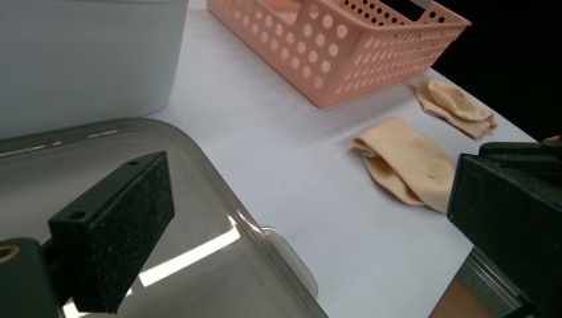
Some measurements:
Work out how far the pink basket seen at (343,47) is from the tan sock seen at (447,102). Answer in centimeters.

20.4 centimeters.

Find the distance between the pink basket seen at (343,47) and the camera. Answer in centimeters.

22.4 centimeters.

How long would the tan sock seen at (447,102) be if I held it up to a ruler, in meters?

0.110 meters.

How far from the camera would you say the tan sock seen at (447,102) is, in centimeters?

35.3 centimeters.

